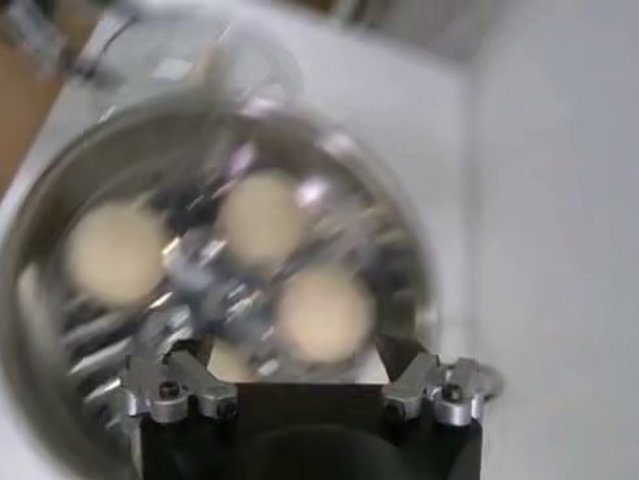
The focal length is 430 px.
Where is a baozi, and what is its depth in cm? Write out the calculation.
Location: (324, 313)
Edge pixels: (296, 278), (356, 351)
Size in the image = √((356 − 296)² + (351 − 278)²) = 94 px
Physical size ≈ 7.0 cm
Depth = focal length × physical size ÷ size in the image = 430 × 7.0 ÷ 94 = 32.0 cm
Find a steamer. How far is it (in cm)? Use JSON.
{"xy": [30, 247], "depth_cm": 29.0}
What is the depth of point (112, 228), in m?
0.33
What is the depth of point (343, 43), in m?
0.72
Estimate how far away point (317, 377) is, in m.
0.33
